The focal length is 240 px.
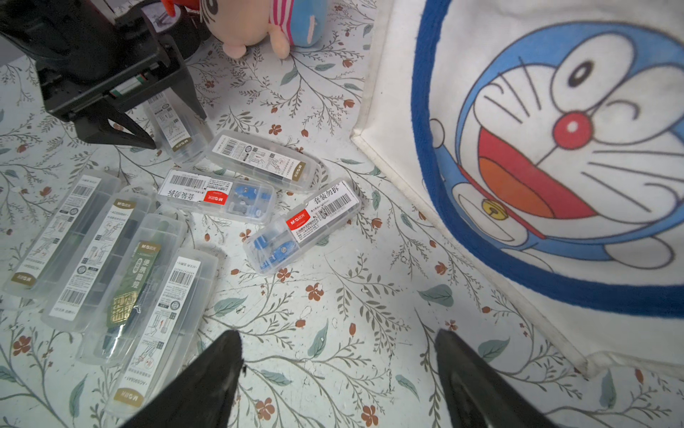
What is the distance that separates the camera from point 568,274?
0.17 m

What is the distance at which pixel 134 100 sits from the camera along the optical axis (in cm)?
21.7

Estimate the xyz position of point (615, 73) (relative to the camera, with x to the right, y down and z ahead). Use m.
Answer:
(0.114, -0.052, 0.098)

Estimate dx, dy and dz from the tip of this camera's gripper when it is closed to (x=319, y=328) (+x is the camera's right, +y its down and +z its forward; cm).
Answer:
(-2.0, 5.6, 13.4)

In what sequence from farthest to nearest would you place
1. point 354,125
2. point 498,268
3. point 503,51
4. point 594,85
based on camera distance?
point 354,125, point 498,268, point 503,51, point 594,85

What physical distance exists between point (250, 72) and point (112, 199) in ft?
0.77

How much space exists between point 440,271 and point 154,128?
15.45 inches

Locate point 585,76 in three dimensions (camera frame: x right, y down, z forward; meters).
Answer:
(0.111, -0.055, 0.107)

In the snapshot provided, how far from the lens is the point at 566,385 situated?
8.29 inches

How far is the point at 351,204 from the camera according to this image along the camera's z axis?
0.26m

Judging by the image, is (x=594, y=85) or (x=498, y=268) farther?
(x=498, y=268)

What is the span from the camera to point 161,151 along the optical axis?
1.007ft

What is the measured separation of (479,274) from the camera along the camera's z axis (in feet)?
0.81

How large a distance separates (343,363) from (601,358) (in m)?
0.22

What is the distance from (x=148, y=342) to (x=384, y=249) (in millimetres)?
230

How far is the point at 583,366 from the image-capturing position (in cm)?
21.2

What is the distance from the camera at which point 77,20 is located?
15.9 cm

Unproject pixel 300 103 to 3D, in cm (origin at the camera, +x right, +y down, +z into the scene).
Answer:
(-5.4, -13.7, 33.3)

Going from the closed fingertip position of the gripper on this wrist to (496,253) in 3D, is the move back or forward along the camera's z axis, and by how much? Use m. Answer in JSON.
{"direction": "forward", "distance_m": 0.071}

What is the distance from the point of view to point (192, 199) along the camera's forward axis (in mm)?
257

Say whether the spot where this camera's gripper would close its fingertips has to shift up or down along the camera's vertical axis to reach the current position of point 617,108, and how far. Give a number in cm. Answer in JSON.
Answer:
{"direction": "up", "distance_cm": 9.1}

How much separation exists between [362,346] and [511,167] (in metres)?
0.18

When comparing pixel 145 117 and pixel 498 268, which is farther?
pixel 145 117

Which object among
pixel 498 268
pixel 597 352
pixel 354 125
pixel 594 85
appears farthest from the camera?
pixel 354 125

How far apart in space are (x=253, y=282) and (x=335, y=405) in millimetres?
128

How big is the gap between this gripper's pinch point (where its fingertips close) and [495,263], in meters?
0.13

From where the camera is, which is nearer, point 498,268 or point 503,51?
point 503,51
